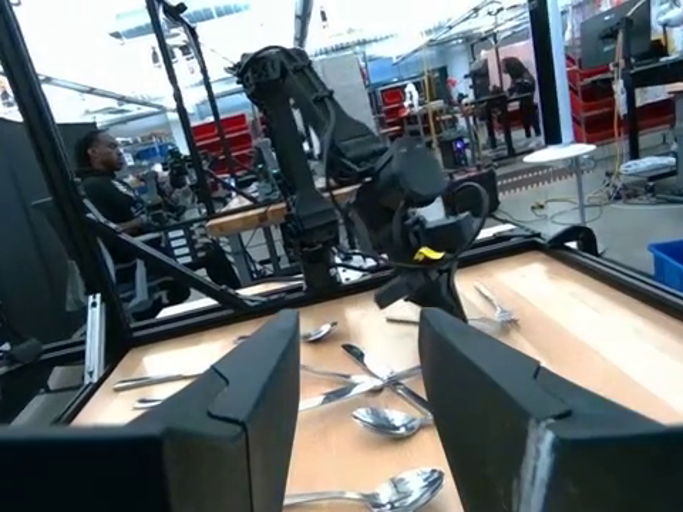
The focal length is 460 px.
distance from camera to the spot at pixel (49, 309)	2965mm.
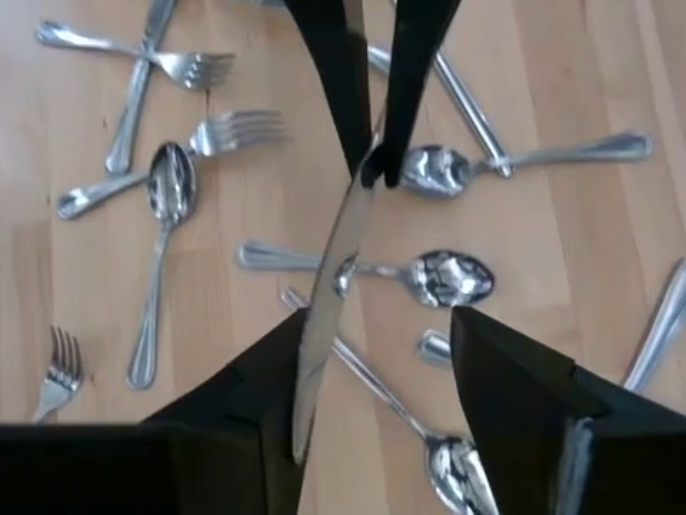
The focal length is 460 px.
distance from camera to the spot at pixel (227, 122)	342mm.
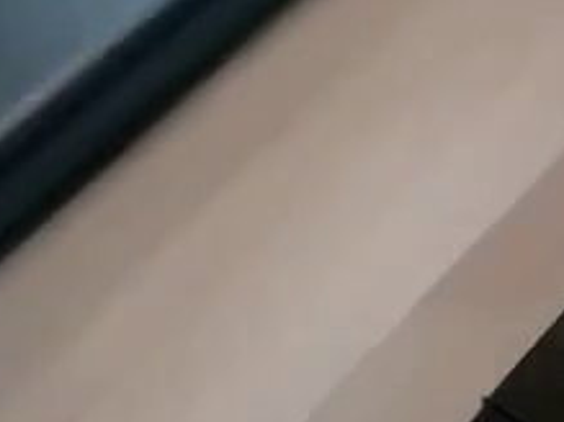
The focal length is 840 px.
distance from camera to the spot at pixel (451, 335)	236mm.
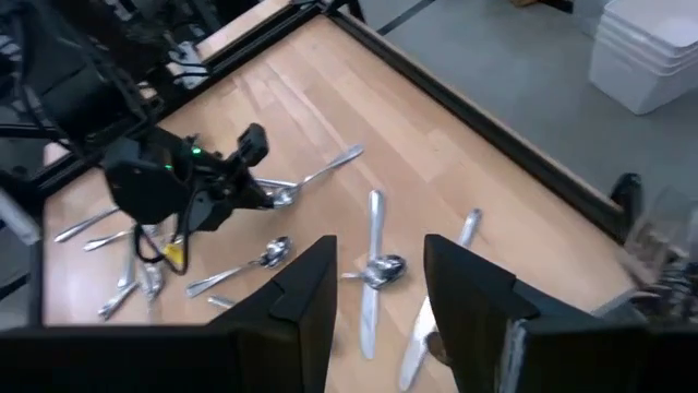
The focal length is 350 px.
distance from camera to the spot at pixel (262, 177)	584mm.
